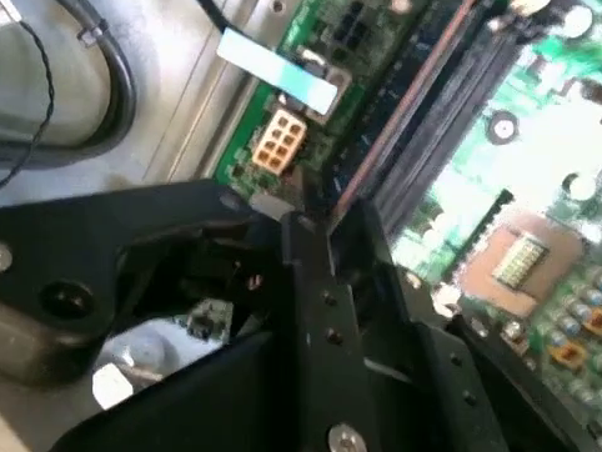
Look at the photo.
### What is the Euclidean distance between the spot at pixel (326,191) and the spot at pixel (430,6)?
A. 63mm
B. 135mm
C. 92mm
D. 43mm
A

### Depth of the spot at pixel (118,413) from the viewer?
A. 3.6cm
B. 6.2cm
B

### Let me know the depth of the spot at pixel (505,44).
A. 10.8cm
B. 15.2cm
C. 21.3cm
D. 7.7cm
B

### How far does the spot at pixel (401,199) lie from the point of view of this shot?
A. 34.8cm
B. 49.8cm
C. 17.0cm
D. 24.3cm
C

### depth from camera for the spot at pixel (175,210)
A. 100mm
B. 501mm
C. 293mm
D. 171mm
A

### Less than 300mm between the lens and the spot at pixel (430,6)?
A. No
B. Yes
B

